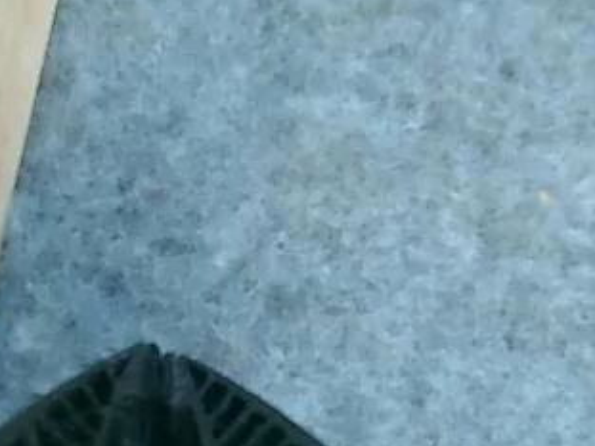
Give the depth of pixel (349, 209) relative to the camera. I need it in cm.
14.2 centimeters

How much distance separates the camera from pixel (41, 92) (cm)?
13.8 centimeters

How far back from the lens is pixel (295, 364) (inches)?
5.4 inches

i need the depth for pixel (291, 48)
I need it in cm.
14.4 centimeters

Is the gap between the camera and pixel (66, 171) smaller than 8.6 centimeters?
Nope

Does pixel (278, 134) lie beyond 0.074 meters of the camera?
Yep

